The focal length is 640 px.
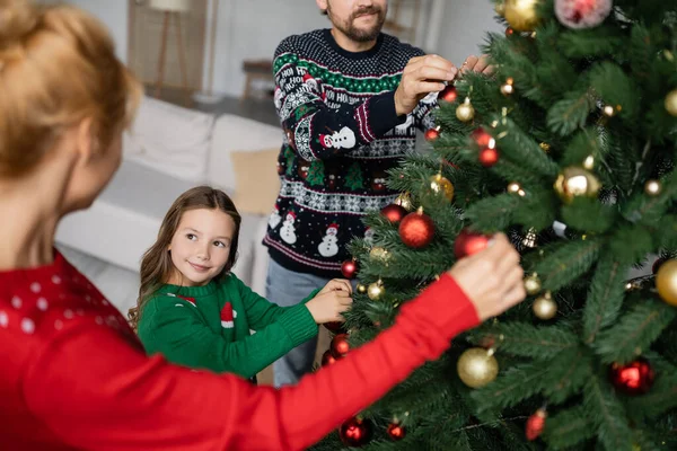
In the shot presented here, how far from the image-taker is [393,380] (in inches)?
26.5

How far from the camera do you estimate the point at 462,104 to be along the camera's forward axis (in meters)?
0.93

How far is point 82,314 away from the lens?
0.66m

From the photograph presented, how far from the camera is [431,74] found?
102cm

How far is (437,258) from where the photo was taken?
890 mm

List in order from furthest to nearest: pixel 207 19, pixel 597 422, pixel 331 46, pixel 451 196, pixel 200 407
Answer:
pixel 207 19
pixel 331 46
pixel 451 196
pixel 597 422
pixel 200 407

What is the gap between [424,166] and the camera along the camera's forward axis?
103 centimetres

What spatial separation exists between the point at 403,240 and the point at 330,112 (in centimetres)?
42

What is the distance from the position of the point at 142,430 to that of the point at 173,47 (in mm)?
6540

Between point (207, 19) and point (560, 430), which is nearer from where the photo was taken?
point (560, 430)

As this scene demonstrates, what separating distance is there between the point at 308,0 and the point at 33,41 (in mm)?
6458

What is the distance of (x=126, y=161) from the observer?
3.80m

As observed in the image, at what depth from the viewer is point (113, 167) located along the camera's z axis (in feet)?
2.39

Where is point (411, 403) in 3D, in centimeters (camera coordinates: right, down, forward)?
(10, 25, 88)

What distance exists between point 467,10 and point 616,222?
12.4 ft

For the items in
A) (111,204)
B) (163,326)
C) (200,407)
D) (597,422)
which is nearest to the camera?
(200,407)

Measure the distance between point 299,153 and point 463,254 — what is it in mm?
653

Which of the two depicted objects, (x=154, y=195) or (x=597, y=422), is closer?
(x=597, y=422)

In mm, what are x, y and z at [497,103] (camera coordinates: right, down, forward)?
(222, -171, 889)

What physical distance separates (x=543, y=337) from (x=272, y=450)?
14.3 inches

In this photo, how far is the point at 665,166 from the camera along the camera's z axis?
91cm

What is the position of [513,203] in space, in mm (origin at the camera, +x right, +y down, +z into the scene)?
(209, -26, 759)
